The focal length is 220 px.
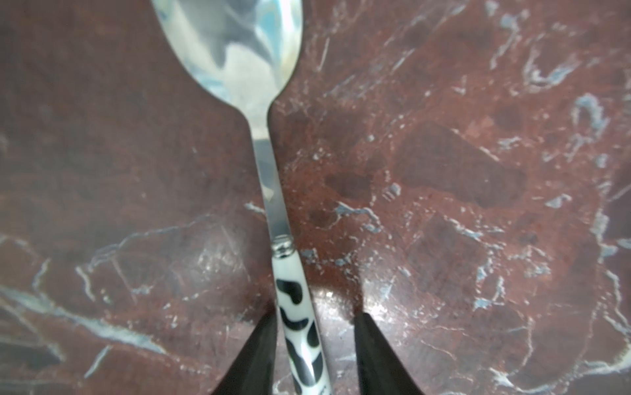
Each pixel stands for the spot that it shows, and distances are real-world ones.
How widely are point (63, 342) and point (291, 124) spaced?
130 millimetres

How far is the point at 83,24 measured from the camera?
0.064m

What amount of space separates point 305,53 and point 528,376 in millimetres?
178

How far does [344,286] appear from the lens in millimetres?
93

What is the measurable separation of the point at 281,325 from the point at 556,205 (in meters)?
0.122

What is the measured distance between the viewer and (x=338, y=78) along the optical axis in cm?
7.2

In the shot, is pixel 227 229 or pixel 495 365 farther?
pixel 495 365

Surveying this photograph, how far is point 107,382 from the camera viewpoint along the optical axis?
101 mm

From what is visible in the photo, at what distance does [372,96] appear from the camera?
2.91 inches

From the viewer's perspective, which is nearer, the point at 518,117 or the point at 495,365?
the point at 518,117

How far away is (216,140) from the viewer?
0.246 feet

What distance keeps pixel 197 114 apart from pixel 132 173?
0.031 meters

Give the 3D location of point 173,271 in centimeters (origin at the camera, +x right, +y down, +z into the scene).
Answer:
(-5.6, 2.8, 8.8)

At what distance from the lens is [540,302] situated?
10.1 centimetres

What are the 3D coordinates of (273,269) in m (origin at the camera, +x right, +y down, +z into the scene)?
(-0.017, 0.027, 0.089)

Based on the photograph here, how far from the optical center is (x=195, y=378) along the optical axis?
0.339 ft
